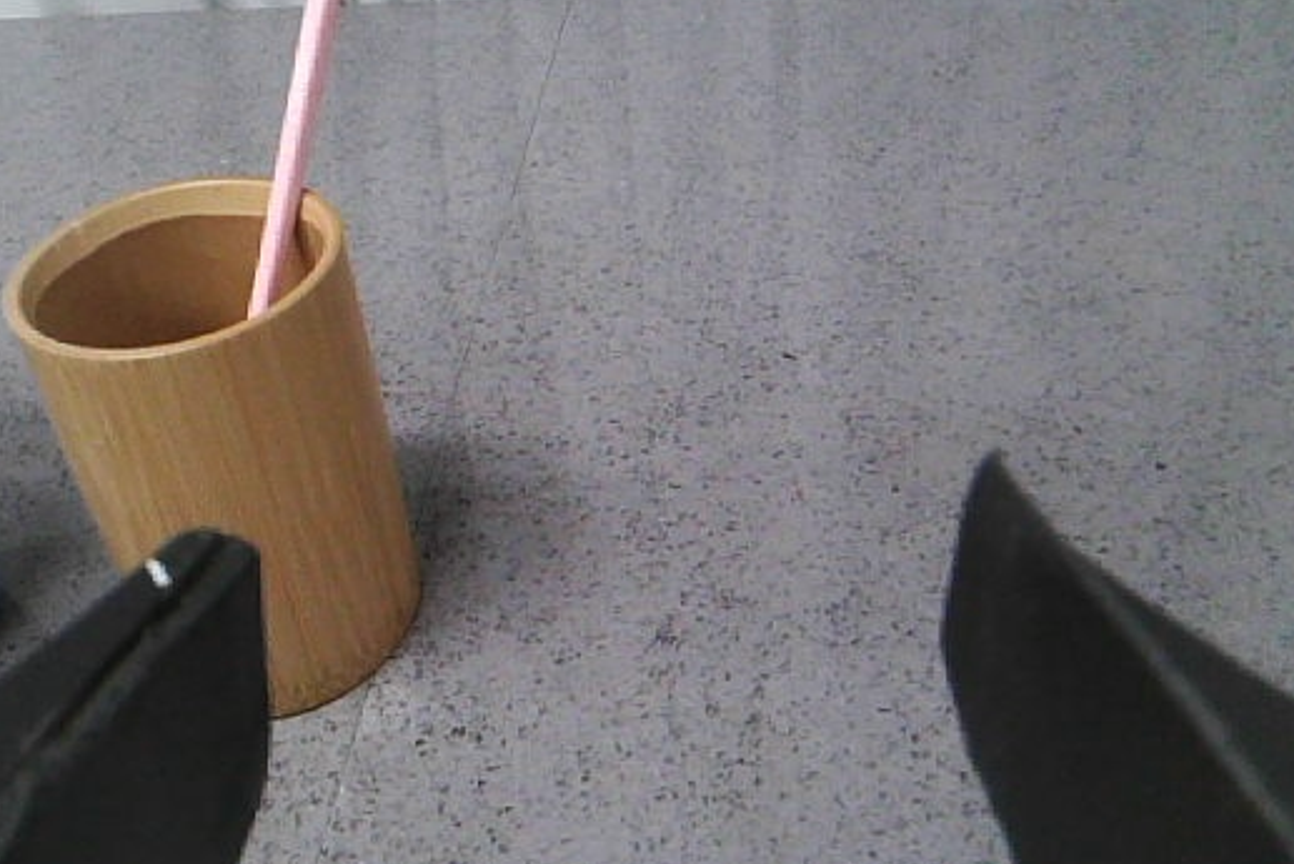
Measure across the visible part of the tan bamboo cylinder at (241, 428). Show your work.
True span ≈ 14.9 cm
Endpoints: (142, 194), (351, 687)
Apparent span = √((351 − 142)² + (687 − 194)²) = 535 px
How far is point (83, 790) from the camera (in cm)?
8.0
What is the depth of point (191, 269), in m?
0.348
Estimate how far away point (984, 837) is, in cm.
29.9
